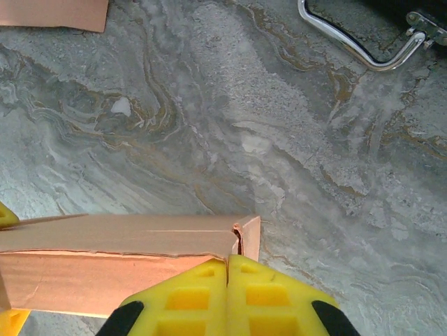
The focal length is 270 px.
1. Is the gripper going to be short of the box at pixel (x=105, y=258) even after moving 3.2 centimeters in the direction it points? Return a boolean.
false
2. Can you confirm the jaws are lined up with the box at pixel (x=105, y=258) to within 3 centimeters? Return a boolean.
false
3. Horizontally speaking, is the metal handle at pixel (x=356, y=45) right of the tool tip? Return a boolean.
true
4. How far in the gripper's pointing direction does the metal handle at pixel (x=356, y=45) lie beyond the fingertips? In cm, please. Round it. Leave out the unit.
17
